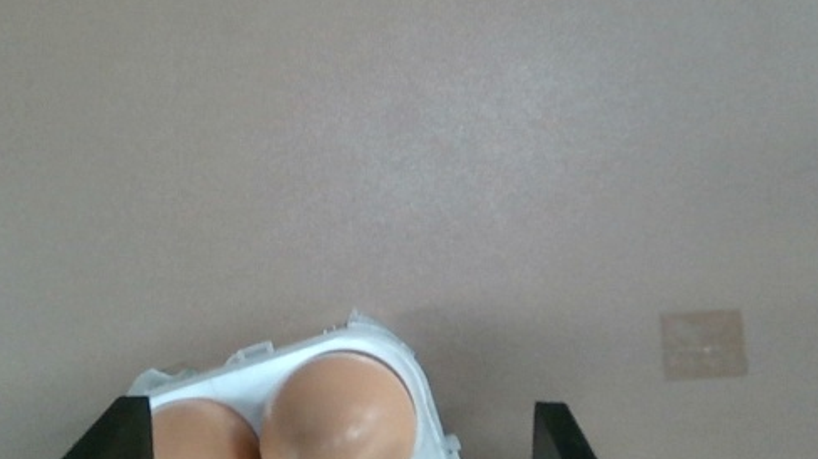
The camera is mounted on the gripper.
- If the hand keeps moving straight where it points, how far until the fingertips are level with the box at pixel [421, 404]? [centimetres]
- The fingertips would draw even with the box at pixel [421, 404] after a forward move of 3.2cm.
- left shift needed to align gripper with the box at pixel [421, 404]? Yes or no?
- No
